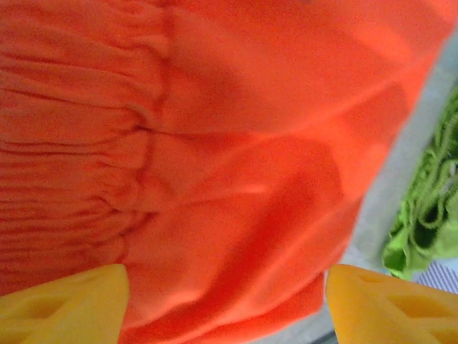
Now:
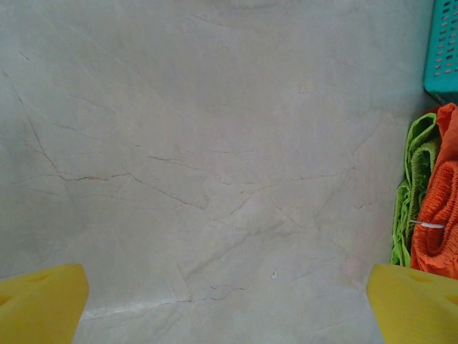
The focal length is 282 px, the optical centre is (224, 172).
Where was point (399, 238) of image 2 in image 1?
[408, 206]
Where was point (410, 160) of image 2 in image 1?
[445, 124]
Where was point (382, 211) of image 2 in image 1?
[399, 178]
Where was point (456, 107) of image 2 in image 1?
out of view
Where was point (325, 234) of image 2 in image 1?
hidden
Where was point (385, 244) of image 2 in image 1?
[392, 211]
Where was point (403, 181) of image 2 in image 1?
[430, 147]
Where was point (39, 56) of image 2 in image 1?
out of view
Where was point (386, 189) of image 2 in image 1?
[410, 155]
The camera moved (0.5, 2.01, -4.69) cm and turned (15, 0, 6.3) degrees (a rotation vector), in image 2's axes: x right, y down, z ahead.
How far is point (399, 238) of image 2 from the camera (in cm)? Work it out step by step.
Match in image 1: (408, 206)
Lens distortion: small
With the camera's turn undone = (408, 206) rotated by (-15, 0, -6.3) degrees = (426, 263)
Disparity in x = 426 - 399 = 27 px
Pixels from centre = 426 - 224 = 202 px
Depth = (focal length * move right - pixels from centre * move ahead) / disparity = (282 * 0.5 - 202 * (-4.69)) / 27 = (141 - (-947.38)) / 27 = 1088.38 / 27 = 40.3 cm
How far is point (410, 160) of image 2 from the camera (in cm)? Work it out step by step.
Match in image 1: (445, 124)
Lens distortion: small
With the camera's turn undone = (445, 124) rotated by (-15, 0, -6.3) degrees = (438, 175)
Disparity in x = 438 - 410 = 28 px
Pixels from centre = 438 - 224 = 214 px
Depth = (focal length * move right - pixels from centre * move ahead) / disparity = (282 * 0.5 - 214 * (-4.69)) / 28 = (141 - (-1003.66)) / 28 = 1144.66 / 28 = 40.9 cm
